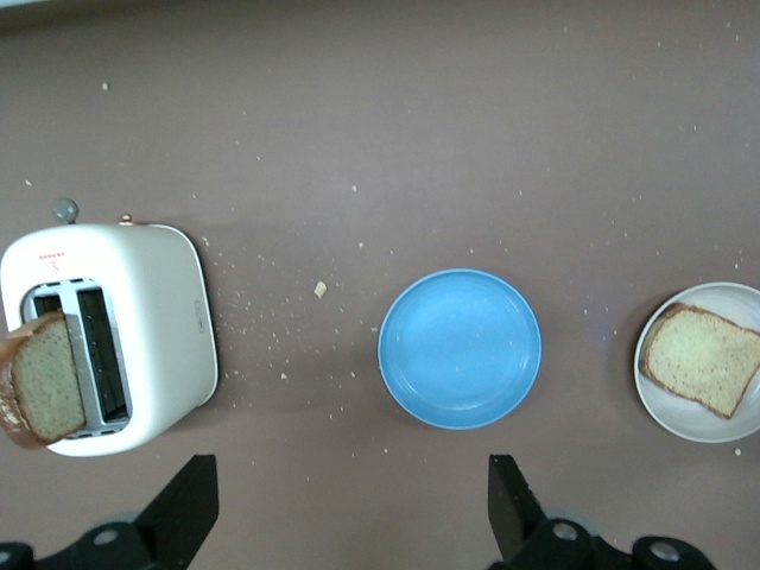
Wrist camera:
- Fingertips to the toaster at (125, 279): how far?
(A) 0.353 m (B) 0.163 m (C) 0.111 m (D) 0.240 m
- A
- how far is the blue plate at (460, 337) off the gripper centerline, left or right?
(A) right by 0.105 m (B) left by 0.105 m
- A
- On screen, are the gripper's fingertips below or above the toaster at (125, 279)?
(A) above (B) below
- B
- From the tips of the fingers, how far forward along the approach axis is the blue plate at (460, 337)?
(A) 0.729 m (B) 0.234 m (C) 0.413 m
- C
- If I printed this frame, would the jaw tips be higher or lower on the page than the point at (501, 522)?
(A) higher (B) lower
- A
